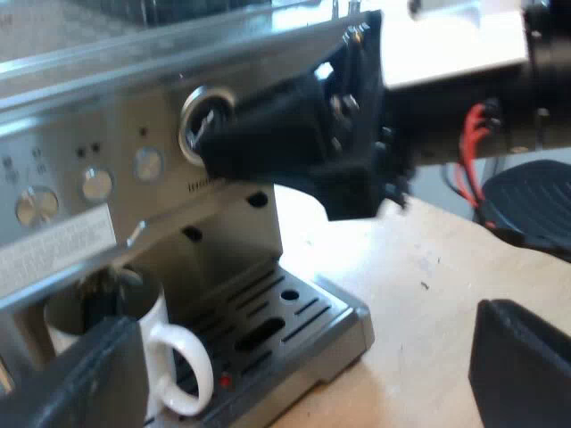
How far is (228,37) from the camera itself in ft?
1.025

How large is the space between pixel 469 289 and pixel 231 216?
0.986 ft

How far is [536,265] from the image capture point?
26.29 inches

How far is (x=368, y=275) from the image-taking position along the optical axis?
647 mm

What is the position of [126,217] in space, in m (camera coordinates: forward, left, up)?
(0.289, 0.089, 0.006)

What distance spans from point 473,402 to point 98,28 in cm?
43.1

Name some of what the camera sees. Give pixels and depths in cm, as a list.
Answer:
- white mug (159, 364): 39.2 cm

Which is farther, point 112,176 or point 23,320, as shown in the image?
point 23,320

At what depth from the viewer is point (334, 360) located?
1.617 feet

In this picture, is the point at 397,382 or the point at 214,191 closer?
the point at 214,191

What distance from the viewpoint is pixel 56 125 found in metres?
0.243

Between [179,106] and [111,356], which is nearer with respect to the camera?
[111,356]

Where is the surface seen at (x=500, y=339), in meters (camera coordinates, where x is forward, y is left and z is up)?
(0.105, -0.040, -0.022)

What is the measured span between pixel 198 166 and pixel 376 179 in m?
0.160

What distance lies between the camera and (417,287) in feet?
2.070

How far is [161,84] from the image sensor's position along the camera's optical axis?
27.4 cm

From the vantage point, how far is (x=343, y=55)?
0.231 metres

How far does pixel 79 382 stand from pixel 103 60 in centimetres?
22.3
